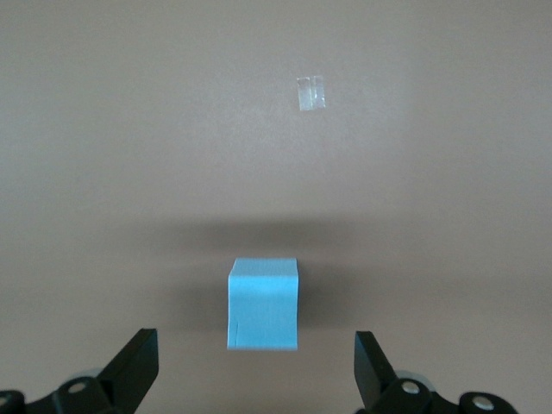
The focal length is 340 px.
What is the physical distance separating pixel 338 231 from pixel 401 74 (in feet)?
0.522

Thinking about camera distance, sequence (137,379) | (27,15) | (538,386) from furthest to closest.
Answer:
(538,386) > (27,15) > (137,379)

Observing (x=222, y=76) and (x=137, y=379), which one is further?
(x=222, y=76)

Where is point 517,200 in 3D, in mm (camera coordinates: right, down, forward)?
(235, -10, 327)

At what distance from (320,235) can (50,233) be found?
0.267m

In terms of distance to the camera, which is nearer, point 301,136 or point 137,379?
point 137,379

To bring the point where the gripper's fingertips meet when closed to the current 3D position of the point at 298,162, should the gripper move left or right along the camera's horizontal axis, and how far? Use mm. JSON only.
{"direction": "right", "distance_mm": 30}

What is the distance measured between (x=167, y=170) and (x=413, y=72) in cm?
25.0

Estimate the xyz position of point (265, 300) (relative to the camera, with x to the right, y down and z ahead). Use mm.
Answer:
(-11, 74, 274)

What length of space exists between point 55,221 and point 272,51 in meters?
0.266

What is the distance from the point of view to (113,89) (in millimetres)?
310

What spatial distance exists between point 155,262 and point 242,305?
11.3 centimetres

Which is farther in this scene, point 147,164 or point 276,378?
point 276,378

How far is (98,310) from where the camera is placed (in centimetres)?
33.8

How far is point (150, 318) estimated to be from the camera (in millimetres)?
340

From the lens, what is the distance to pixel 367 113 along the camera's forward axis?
0.315m

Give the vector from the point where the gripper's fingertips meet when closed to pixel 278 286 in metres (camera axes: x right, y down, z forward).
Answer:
(0.010, 0.000, 0.110)

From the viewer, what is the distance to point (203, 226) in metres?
0.328

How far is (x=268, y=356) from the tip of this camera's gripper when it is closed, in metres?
0.203

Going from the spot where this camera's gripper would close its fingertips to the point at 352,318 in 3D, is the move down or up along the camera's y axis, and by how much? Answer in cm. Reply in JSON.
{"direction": "down", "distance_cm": 4.8}

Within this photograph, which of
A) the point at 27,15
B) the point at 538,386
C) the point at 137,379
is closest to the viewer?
the point at 137,379

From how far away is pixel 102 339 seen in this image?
0.342m

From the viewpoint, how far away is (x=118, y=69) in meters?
0.307

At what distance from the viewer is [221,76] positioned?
30.9cm

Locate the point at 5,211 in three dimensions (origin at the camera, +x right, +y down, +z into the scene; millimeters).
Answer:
(-267, 1, 324)

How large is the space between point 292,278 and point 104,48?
0.269 meters

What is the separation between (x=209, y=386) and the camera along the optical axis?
1.149ft
